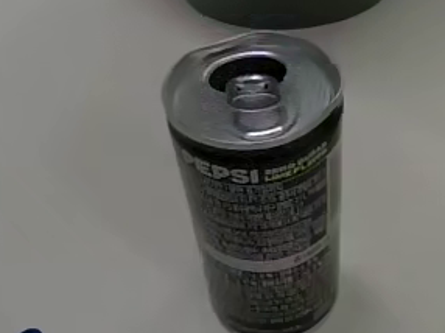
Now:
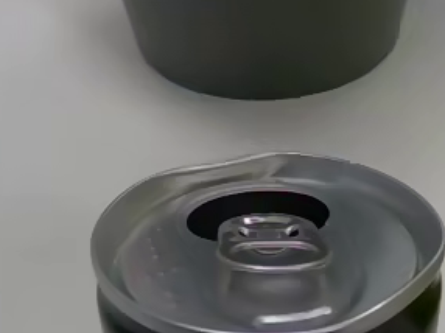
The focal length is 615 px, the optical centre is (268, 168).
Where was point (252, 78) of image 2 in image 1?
[274, 11]
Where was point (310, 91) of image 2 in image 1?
[321, 22]
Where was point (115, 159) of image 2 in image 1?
hidden
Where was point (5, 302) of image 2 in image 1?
[94, 172]
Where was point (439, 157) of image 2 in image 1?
[425, 70]
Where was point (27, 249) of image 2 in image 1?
[105, 137]
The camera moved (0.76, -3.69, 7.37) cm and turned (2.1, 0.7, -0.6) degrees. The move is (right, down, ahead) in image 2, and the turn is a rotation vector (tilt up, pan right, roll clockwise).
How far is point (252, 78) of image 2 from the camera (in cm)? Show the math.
In image 1: (274, 11)
Lens distortion: small
Without the rotation = (274, 11) rotated by (-2.1, -0.7, 0.6) degrees = (268, 35)
Parallax in y = 35 - 78 = -43 px
Pixels from centre = 35 - 168 = -133 px
Depth = (focal length × move down - pixels from centre × move ahead) / parallax = (615 × (-3.69) - (-133) × 7.37) / (-43) = (-2269.35 - (-980.21)) / (-43) = -1289.14 / (-43) = 30.0 cm
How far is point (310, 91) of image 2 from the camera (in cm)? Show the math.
In image 1: (321, 22)
Lens distortion: small
Without the rotation = (321, 22) rotated by (-2.1, -0.7, 0.6) degrees = (314, 46)
Parallax in y = 46 - 91 = -45 px
Pixels from centre = 46 - 168 = -122 px
Depth = (focal length × move down - pixels from centre × move ahead) / parallax = (615 × (-3.69) - (-122) × 7.37) / (-45) = (-2269.35 - (-899.14)) / (-45) = -1370.21 / (-45) = 30.4 cm
